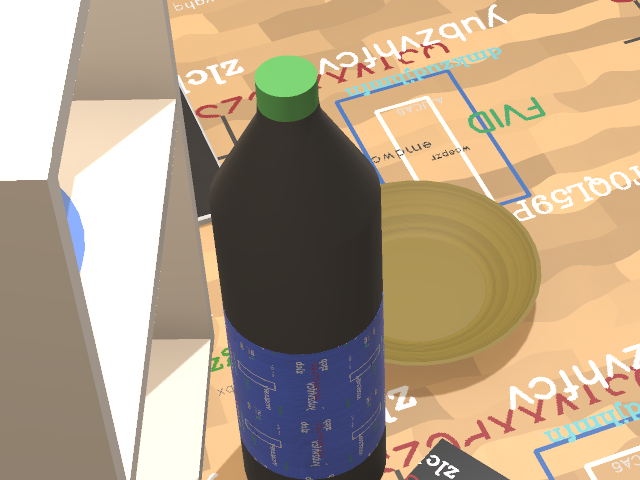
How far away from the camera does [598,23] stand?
1.261 meters

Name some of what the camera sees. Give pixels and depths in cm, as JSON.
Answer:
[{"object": "bottle", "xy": [302, 286], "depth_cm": 80.8}]

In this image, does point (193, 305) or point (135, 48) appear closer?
point (135, 48)

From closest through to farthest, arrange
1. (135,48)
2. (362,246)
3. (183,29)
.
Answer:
(362,246) < (135,48) < (183,29)

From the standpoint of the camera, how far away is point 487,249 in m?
1.090

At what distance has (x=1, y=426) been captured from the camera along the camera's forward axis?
0.655 meters

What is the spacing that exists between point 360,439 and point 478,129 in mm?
341

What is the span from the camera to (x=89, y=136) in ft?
2.858

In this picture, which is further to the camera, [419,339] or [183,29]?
[183,29]

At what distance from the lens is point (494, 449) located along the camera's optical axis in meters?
0.989

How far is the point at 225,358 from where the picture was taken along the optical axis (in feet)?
3.435

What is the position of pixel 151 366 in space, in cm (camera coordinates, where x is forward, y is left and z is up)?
(102.8, 10.8, -8.1)

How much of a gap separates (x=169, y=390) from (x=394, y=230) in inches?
7.94

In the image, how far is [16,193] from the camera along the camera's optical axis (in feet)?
1.822

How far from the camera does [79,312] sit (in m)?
0.604

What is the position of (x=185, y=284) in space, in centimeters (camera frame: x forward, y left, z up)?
(100.3, 8.4, -2.8)

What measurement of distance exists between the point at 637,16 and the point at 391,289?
1.136 feet

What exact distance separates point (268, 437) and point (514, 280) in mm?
234
